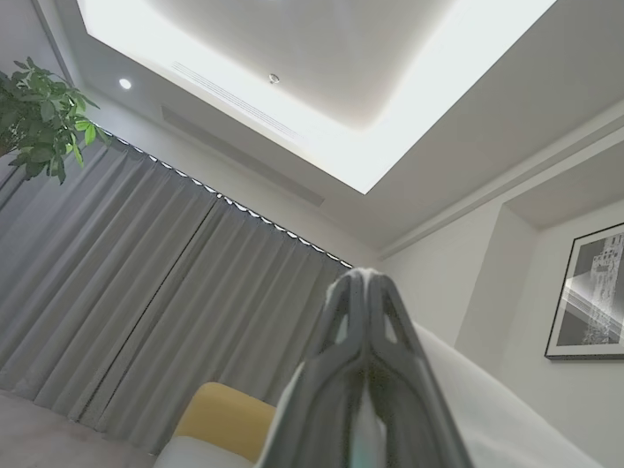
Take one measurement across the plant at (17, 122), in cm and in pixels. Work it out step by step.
Real span ≈ 57.9 cm
Endpoints: (0, 149), (51, 74)
Apparent span = sqrt((51 - 0)^2 + (149 - 74)^2) = 91 px
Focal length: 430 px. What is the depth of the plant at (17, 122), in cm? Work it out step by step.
Depth = focal length * real span / apparent span = 430 * 57.9 / 91 = 273.6 cm
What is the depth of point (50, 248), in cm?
322.3
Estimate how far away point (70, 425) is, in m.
2.830
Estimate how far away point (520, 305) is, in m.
2.225
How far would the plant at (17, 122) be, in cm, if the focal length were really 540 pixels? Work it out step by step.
Depth = focal length * real span / apparent span = 540 * 57.9 / 91 = 343.6 cm
